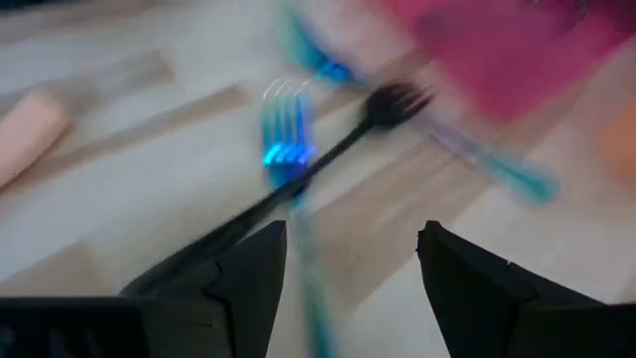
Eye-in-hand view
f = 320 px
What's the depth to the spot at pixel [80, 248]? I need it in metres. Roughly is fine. 0.13 m.
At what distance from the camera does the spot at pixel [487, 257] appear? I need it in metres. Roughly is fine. 0.08 m.
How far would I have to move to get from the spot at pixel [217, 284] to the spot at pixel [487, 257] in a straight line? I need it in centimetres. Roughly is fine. 6 cm.
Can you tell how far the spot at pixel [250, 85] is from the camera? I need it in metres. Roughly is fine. 0.18 m.
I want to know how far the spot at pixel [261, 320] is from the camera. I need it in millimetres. 79 mm.
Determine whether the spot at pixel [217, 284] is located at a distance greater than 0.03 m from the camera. Yes.
